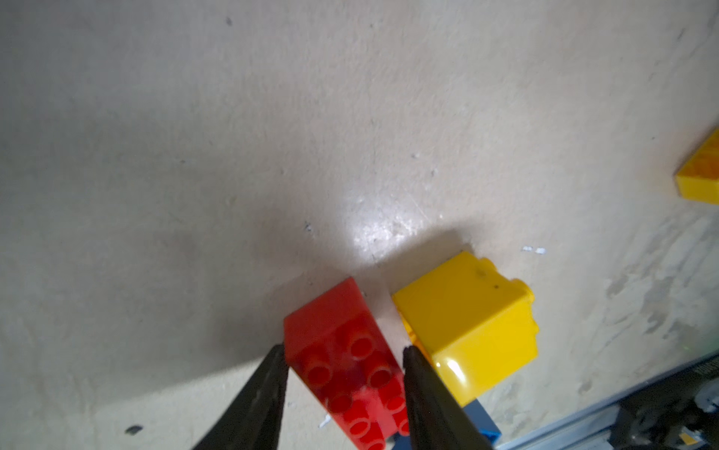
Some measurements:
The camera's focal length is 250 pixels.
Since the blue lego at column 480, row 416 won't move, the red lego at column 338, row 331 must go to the right in the image to meet it.
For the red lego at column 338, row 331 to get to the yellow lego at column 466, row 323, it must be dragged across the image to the right.
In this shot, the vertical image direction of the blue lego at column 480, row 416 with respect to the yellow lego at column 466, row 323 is down.
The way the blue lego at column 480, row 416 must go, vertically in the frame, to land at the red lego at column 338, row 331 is up.
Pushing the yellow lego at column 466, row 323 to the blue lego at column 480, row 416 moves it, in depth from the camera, farther
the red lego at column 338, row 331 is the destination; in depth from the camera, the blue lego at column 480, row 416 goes closer
